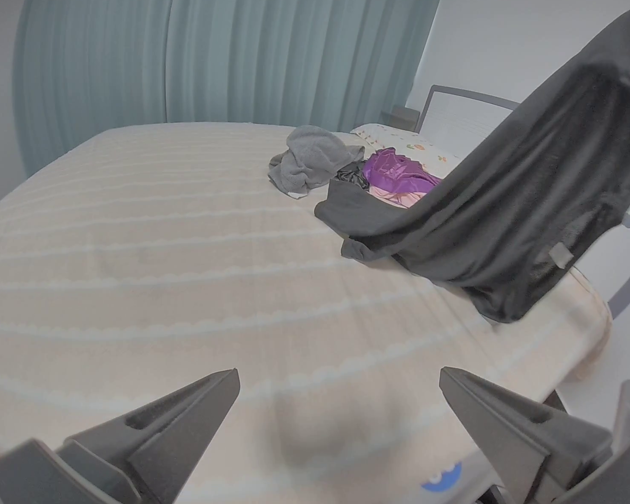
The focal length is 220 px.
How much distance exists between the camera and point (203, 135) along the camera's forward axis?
0.825 meters

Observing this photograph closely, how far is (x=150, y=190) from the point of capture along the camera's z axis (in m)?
0.416

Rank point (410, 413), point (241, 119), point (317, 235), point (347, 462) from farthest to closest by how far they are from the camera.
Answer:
point (241, 119)
point (317, 235)
point (410, 413)
point (347, 462)

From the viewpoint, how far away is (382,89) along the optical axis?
4.567 feet

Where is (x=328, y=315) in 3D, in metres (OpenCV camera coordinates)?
(0.015, 0.074, 0.250)

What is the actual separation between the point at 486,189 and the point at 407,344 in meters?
0.214

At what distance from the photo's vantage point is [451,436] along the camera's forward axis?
0.147 metres

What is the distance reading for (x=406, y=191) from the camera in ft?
1.702

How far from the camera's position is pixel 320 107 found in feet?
4.599

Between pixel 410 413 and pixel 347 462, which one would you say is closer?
pixel 347 462

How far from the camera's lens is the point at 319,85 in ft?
4.260

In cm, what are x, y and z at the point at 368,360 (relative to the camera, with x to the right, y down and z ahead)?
(5.4, 11.3, 20.9)

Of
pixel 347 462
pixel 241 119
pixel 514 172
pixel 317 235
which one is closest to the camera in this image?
pixel 347 462

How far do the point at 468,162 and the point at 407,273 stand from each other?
185 millimetres

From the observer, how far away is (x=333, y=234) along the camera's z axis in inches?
15.05

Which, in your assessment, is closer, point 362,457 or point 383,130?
point 362,457

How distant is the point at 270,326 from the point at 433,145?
1313mm

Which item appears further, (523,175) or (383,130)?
(383,130)

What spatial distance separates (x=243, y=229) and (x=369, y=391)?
29.3cm

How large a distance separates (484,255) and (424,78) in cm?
164.7

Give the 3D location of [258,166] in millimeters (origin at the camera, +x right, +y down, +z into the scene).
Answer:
(-155, -233, 582)

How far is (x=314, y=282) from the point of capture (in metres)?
0.290

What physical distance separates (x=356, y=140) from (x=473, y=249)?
3.379 feet
